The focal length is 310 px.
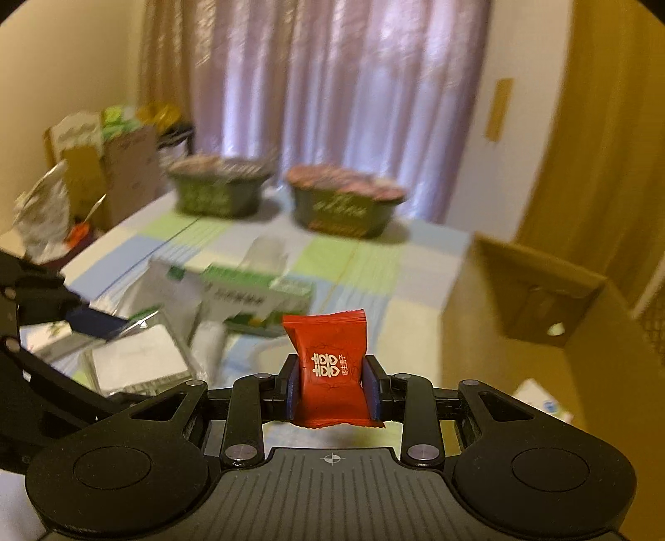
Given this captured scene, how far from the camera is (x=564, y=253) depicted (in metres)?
0.570

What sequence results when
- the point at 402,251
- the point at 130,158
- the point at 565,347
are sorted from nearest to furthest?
the point at 565,347, the point at 402,251, the point at 130,158

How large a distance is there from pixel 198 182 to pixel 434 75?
1161 mm

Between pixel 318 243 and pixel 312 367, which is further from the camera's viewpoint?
pixel 318 243

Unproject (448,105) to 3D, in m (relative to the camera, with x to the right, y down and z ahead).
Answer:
(0.523, -0.794, 1.120)

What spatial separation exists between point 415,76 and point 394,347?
1.276 meters

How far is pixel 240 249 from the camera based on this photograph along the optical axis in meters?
0.459

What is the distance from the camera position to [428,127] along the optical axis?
120.5cm

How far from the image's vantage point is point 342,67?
1.138 metres

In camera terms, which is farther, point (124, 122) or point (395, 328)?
point (124, 122)

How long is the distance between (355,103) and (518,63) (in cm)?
80.3

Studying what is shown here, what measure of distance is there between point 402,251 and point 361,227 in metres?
0.081

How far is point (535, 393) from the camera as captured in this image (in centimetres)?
26.0

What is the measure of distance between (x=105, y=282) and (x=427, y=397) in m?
0.444

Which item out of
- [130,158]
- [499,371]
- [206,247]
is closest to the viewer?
[499,371]

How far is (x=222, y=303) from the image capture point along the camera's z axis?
0.301 metres

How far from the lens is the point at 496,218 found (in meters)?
0.733

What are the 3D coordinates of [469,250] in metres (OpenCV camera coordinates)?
(0.150, -0.039, 0.307)

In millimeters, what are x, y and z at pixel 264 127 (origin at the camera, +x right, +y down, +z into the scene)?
(-305, -761, 1323)

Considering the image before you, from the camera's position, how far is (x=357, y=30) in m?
1.023

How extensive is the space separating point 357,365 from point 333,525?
0.319 feet

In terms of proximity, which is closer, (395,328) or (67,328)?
(67,328)

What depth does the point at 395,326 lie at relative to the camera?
1.192ft
